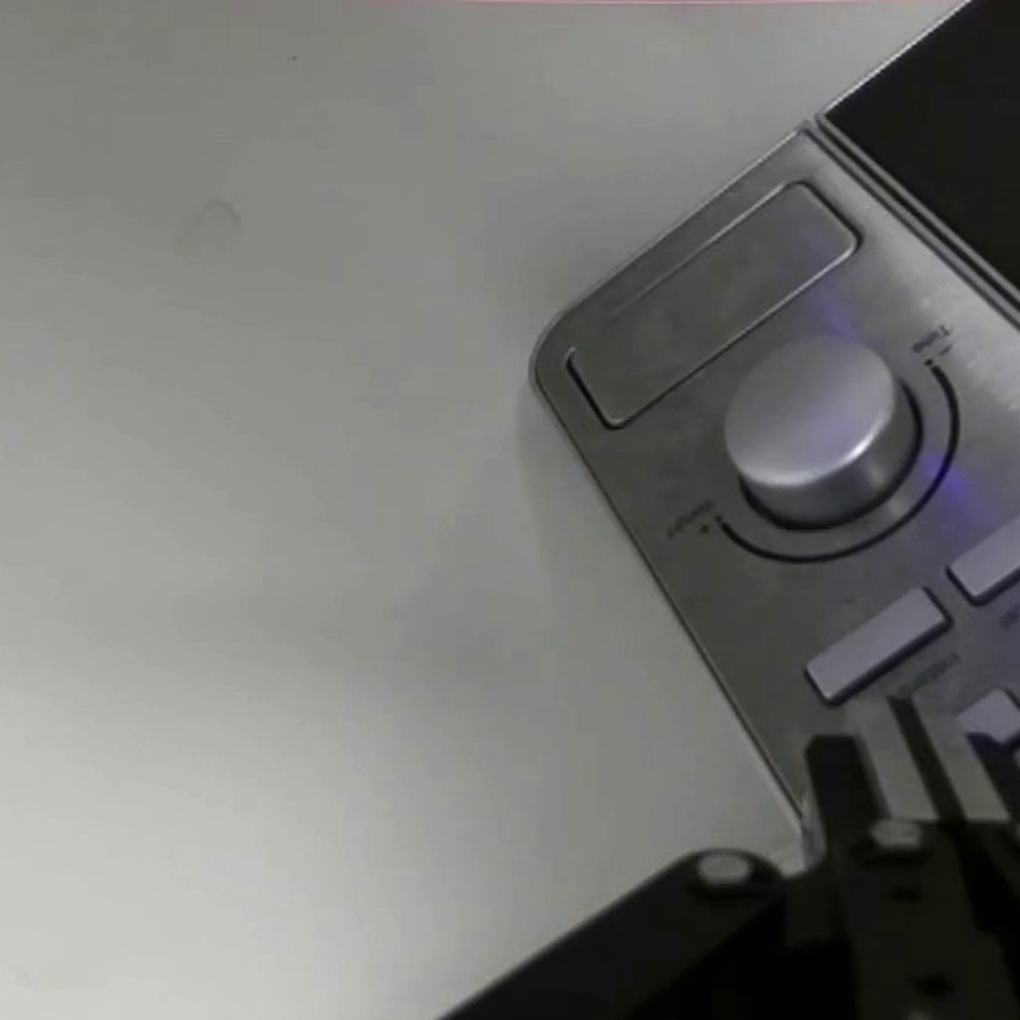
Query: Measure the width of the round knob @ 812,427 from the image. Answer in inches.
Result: 1.2 in
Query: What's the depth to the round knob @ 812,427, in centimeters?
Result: 20.0 cm
